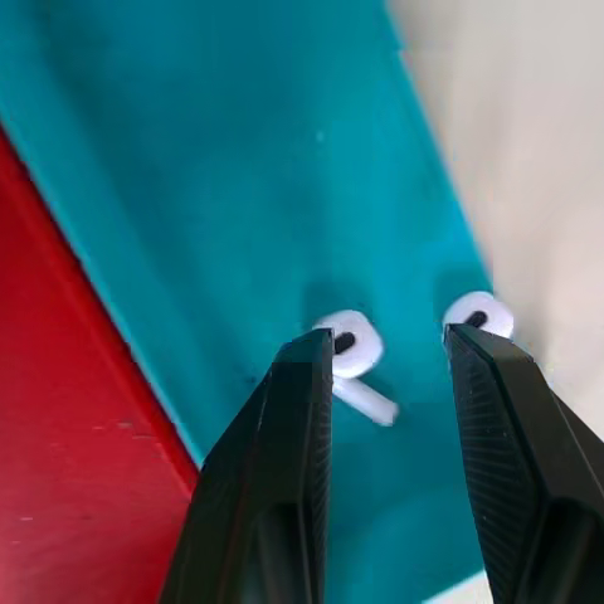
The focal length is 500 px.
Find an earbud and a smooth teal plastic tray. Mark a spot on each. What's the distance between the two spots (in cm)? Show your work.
Earbud: at (356, 340), depth ~ 14.0 cm
Smooth teal plastic tray: at (301, 173), depth ~ 13.2 cm
Difference in the image plane ~ 4.8 cm
Depth difference = 14.0 - 13.2 = 0.8 cm
Total distance = sqrt(difference in the image plane**2 + depth difference**2) = sqrt(4.8**2 + 0.8**2) = 4.9 cm
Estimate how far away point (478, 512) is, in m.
0.078
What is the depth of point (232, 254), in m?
0.133
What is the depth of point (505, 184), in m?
0.143
